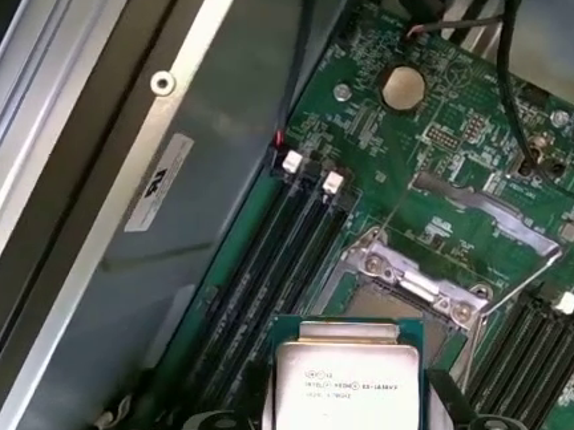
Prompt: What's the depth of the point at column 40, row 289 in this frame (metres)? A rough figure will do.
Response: Approximately 0.10 m.

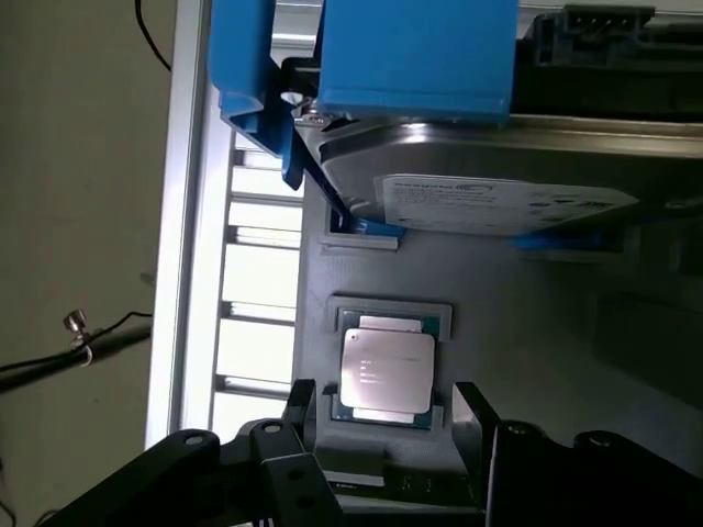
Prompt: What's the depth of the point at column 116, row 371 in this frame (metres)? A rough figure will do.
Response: Approximately 1.12 m.

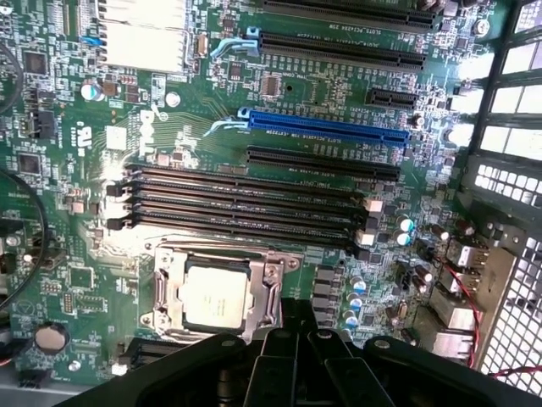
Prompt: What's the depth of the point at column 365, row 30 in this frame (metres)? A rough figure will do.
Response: Approximately 0.18 m.

